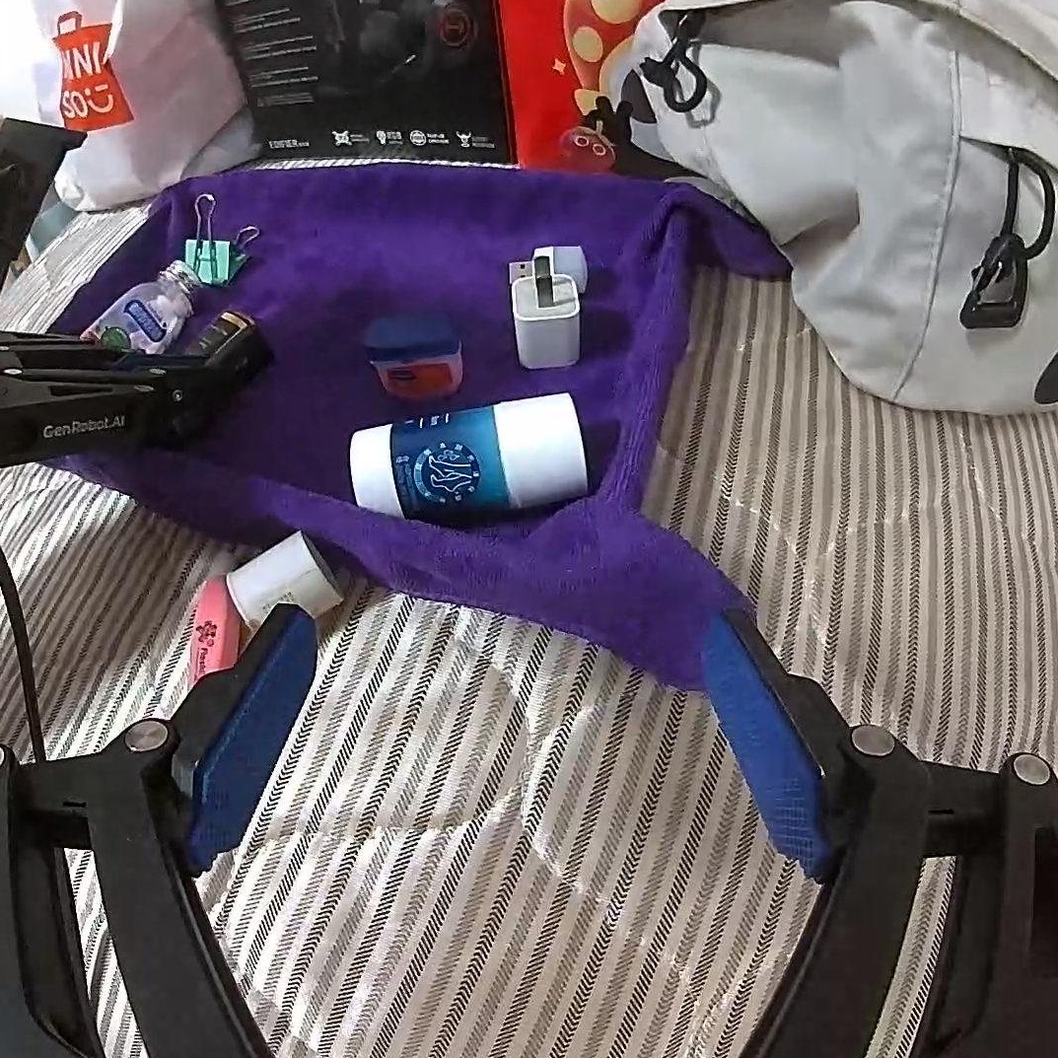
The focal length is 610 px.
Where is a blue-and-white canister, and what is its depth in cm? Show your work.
Pixel: (473, 465)
Edges: (354, 486), (583, 446)
Span in pixels = √((583 − 354)² + (486 − 446)²) = 232 px
Physical span ≈ 7.4 cm
Distance from the camera = focal length × physical span / span in pixels = 610 × 7.4 / 232 = 19.5 cm
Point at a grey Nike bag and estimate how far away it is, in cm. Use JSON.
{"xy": [1004, 208], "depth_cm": 14.1}
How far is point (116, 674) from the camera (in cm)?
19.2
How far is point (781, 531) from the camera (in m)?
0.20
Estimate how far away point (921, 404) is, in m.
0.21
